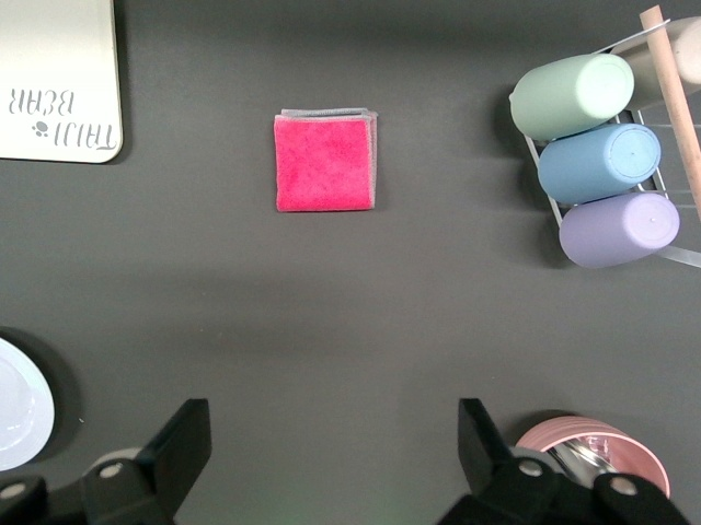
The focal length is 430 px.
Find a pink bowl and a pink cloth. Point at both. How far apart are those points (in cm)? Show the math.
Pink bowl: at (631, 458), depth ≈ 52.8 cm
Pink cloth: at (324, 147), depth ≈ 50.8 cm
Offset in the image plane ≈ 54.5 cm
Depth offset = 52.8 − 50.8 = 2.0 cm
Total distance = √(offset in the image plane² + depth offset²) = √(54.5² + 2.0²) = 54.5 cm
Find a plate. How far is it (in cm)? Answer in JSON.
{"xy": [27, 415], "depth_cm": 60.0}
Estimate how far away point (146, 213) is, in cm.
55.1
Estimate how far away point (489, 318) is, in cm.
56.8
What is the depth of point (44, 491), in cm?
9.9
